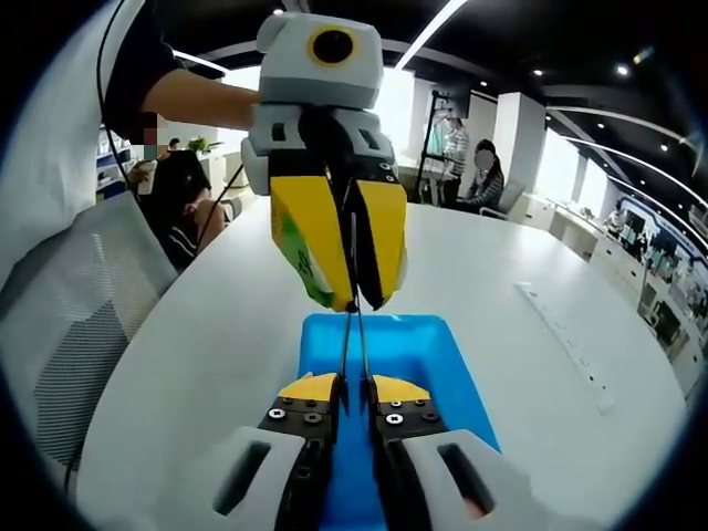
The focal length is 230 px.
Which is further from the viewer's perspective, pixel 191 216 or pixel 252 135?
pixel 191 216

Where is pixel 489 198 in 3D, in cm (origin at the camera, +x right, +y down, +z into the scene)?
(122.7, -66.5, 181.7)

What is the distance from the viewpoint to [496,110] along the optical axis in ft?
10.094

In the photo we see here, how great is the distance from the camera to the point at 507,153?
117.91 inches

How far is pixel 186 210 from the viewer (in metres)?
0.841

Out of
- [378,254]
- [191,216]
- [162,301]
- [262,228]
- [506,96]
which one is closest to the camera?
[378,254]

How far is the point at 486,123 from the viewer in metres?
3.239

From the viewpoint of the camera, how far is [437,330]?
0.634 feet

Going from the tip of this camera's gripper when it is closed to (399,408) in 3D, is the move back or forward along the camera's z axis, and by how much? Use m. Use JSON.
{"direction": "back", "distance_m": 0.048}

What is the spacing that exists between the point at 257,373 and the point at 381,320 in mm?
121

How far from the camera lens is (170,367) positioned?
0.525 ft

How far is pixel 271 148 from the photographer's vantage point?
0.282 feet

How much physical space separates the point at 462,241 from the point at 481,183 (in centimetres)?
180.8

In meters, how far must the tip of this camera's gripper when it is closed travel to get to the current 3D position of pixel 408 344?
0.091

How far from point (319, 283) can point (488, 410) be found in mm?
209

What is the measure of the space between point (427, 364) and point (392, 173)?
17.4 centimetres

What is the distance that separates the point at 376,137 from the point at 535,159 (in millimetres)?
4649

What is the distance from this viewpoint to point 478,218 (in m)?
0.714

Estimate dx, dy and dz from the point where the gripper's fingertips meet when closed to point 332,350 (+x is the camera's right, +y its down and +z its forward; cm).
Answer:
(-2.4, 0.7, 7.0)

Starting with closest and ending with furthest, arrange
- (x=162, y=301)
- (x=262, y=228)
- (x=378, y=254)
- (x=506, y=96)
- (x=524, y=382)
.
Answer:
(x=378, y=254) < (x=524, y=382) < (x=162, y=301) < (x=262, y=228) < (x=506, y=96)

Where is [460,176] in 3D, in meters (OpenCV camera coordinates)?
(1.084, -0.975, 2.095)

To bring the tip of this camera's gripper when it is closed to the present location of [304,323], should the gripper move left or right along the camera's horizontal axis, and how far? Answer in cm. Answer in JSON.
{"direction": "left", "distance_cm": 4.3}

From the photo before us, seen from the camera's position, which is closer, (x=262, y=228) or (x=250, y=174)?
(x=250, y=174)

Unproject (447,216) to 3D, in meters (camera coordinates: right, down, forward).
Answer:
(0.285, -0.170, 0.671)

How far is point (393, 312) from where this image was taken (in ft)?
0.904

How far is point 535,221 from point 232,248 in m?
3.484

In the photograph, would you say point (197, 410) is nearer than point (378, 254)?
No
